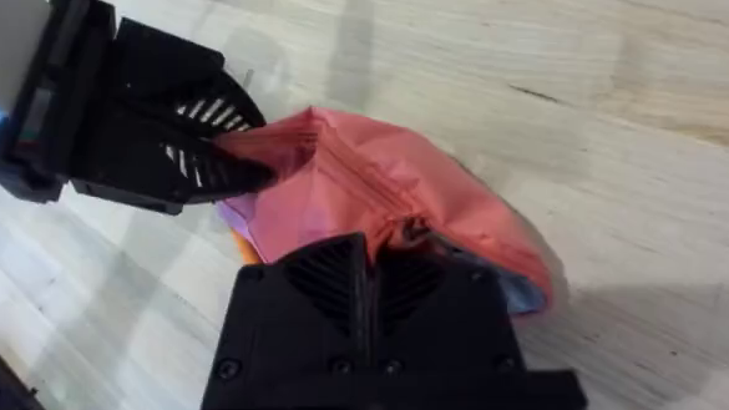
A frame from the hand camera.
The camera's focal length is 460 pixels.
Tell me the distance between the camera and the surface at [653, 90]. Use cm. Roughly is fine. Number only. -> 24
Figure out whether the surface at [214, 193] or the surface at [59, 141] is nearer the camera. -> surface at [59, 141]
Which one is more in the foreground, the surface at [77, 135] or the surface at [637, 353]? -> surface at [77, 135]
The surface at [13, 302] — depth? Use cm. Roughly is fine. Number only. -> 43
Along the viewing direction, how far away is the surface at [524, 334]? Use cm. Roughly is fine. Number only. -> 24
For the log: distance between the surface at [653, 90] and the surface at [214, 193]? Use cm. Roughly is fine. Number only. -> 24
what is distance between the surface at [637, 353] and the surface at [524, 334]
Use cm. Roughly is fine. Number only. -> 5
